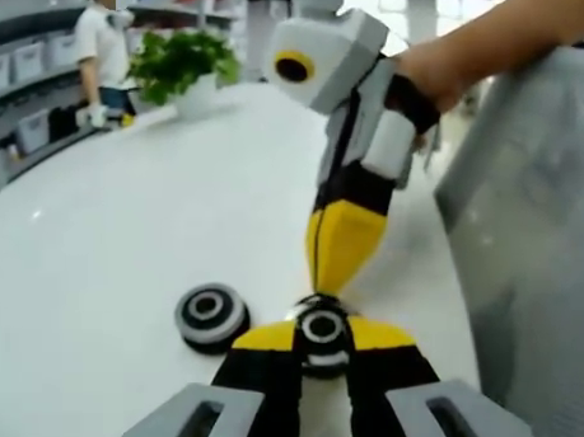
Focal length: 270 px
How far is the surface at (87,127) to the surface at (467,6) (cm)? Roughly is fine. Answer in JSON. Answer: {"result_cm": 584}
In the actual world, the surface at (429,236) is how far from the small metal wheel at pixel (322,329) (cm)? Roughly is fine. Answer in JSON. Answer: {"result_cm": 13}
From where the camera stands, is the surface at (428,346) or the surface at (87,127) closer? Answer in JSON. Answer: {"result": "surface at (428,346)"}
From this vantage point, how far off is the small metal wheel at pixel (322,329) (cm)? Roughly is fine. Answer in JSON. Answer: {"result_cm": 13}
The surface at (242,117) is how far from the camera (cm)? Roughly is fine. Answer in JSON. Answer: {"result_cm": 68}
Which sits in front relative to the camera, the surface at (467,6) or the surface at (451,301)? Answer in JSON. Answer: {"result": "surface at (451,301)"}
